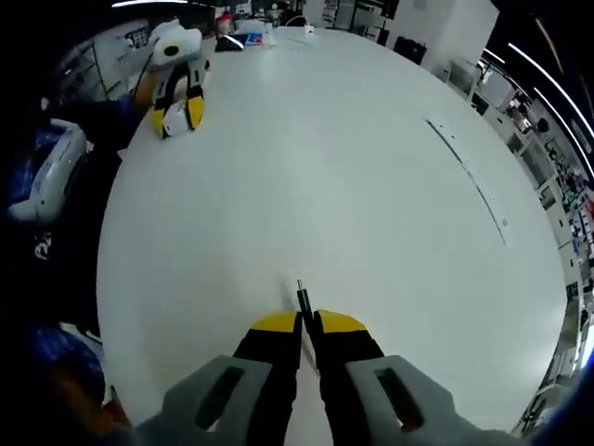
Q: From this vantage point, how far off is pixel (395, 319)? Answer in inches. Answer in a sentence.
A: Seen from the camera, pixel (395, 319) lies at a depth of 5.7in.
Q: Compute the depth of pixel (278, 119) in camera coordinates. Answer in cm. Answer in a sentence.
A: The distance from the camera to pixel (278, 119) is 24.7cm.
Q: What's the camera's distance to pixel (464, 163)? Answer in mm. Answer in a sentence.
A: Looking through the camera, pixel (464, 163) is about 272mm away.
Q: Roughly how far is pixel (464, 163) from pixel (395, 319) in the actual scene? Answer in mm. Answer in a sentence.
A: As the crow flies, pixel (464, 163) to pixel (395, 319) is 326mm.
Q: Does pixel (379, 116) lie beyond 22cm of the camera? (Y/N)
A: Y.
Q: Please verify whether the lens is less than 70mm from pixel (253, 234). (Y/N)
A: N.
